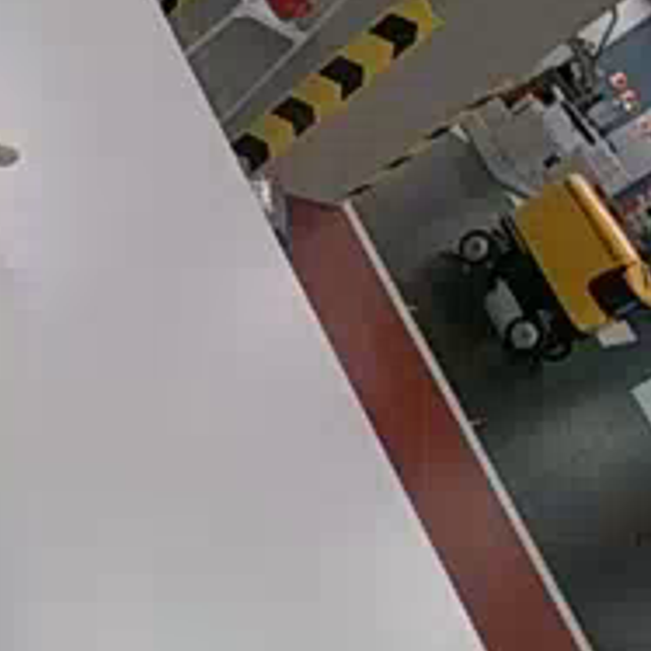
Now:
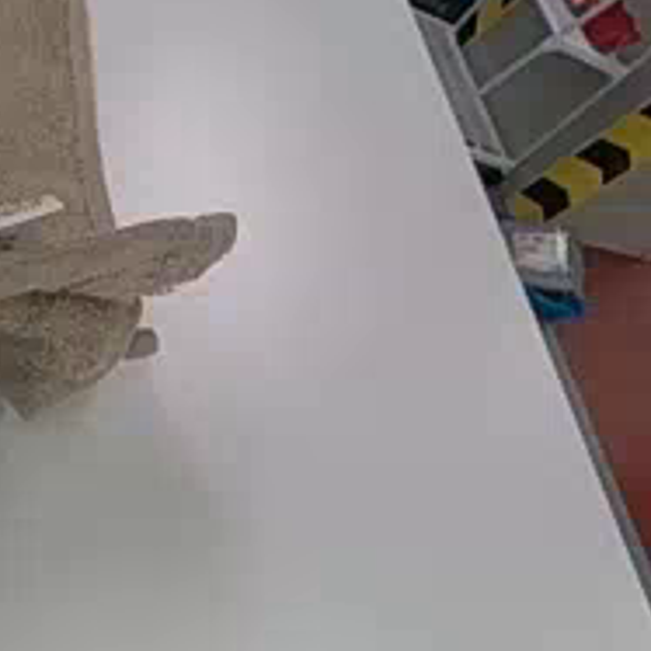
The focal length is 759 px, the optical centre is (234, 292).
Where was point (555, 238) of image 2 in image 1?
[261, 185]
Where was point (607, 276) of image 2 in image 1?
[305, 220]
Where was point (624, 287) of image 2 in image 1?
[320, 230]
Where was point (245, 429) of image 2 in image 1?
[37, 176]
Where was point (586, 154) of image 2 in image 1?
[279, 111]
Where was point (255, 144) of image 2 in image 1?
[15, 0]
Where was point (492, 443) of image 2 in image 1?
[209, 216]
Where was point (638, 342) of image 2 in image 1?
[335, 275]
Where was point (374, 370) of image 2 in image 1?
[121, 158]
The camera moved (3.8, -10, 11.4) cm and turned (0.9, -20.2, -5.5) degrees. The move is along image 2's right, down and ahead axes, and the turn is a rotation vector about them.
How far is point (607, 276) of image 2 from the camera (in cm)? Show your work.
Same point in image 1: (305, 220)
Lens distortion: small
Corrected for the turn = (305, 220) rotated by (-0.9, 20.2, 5.5) degrees = (603, 247)
Disparity in y = 247 - 276 = -29 px
Pixels from centre = 247 - 292 = -45 px
Depth = (focal length · move down - pixels from centre · move ahead) / disparity = (759 · (-10) - (-45) · 11.4) / (-29) = (-7590 - (-513)) / (-29) = -7077 / (-29) = 244.0 cm
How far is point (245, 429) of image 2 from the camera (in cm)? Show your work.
Same point in image 1: (37, 176)
Lens distortion: small
Corrected for the turn = (37, 176) rotated by (-0.9, 20.2, 5.5) degrees = (320, 186)
Disparity in y = 186 - 429 = -243 px
Pixels from centre = 186 - 292 = -106 px
Depth = (focal length · move down - pixels from centre · move ahead) / disparity = (759 · (-10) - (-106) · 11.4) / (-243) = (-7590 - (-1208.4)) / (-243) = -6381.6 / (-243) = 26.3 cm
